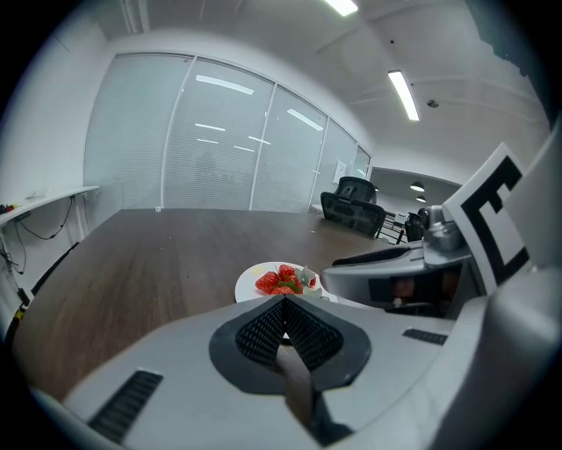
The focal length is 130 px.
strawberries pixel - column 283, row 274
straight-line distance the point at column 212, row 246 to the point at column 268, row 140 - 173 centimetres
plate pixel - column 250, row 283
